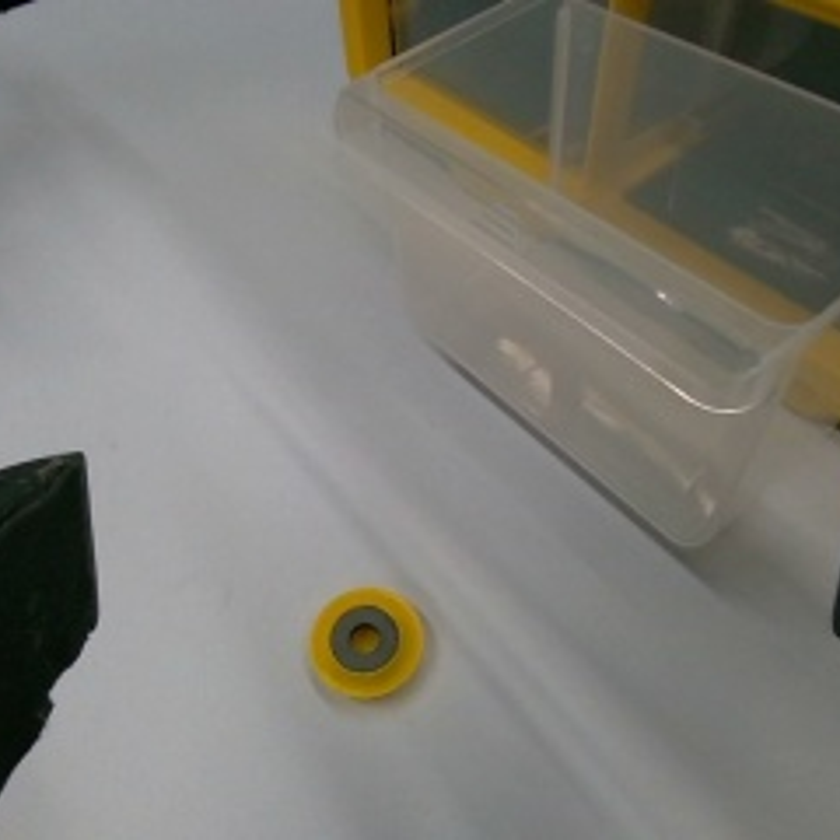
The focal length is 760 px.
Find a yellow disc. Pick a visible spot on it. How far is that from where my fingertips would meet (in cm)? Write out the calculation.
Where the fingertips would meet: pixel (447, 464), depth ≈ 11.2 cm
Yellow disc: pixel (369, 628), depth ≈ 20.3 cm
Ahead = object depth - fingertip depth = 20.3 - 11.2 = 9.1 cm
Right of the fingertips ≈ -1.4 cm
Down from the fingertips ≈ 4.9 cm
Straight-line distance = √(ahead² + right² + down²) = √(9.1² + (-1.4)² + 4.9²) = 10.4 cm
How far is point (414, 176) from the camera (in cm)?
16.8
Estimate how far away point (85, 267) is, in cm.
31.1
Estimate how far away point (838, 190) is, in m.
0.17
